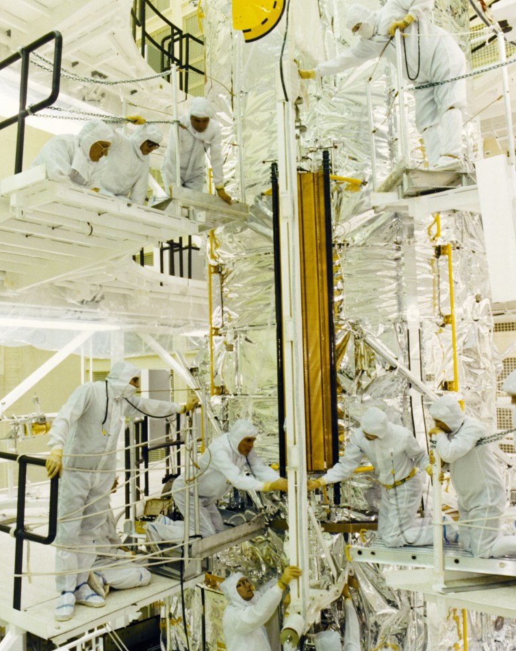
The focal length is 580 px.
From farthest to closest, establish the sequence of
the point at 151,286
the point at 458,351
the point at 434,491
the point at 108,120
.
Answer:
the point at 151,286, the point at 458,351, the point at 108,120, the point at 434,491

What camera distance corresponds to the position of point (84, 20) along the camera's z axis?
5.72 meters

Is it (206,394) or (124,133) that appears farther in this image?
(206,394)

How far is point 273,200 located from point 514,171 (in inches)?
80.1

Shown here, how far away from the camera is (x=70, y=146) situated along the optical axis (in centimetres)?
399

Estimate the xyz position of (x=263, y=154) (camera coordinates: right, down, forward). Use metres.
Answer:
(0.05, -1.60, 5.46)

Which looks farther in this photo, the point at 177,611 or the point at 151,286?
the point at 151,286

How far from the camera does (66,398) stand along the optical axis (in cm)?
1220

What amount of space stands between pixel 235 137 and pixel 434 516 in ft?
12.9

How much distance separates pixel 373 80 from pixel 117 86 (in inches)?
134

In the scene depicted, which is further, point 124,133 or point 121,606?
point 124,133

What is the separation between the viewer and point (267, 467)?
4.80 meters

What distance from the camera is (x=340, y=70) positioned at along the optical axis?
460 centimetres

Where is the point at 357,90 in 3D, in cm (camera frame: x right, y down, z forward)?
(90, -213, 529)

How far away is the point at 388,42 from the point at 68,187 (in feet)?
8.45

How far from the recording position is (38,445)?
12.1m

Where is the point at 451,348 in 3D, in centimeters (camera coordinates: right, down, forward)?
(167, 20, 505)

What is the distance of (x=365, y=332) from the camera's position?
5.00 meters

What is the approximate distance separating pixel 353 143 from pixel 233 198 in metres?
1.23

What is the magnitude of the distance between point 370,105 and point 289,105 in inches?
52.9

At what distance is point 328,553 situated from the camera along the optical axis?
4166 millimetres

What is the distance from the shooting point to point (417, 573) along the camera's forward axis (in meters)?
3.67

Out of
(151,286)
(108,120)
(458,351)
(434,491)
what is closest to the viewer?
(434,491)
